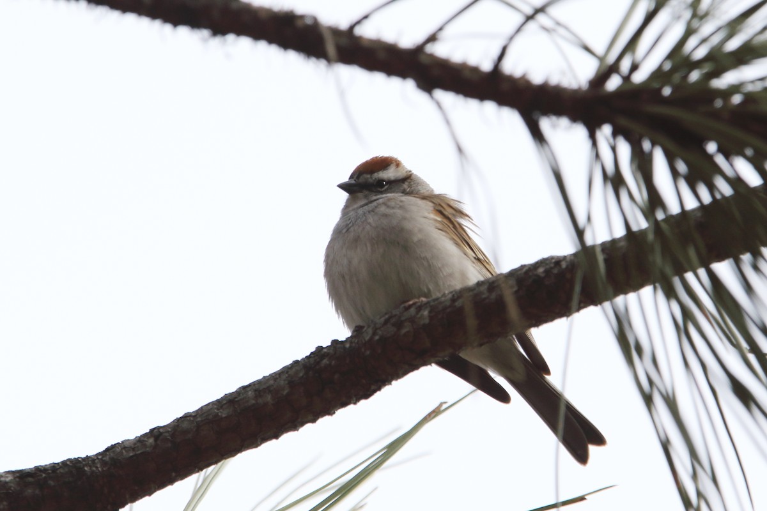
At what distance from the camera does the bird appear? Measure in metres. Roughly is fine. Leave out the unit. 0.38
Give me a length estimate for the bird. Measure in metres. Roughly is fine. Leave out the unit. 0.12
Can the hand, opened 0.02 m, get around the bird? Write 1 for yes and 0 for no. 0
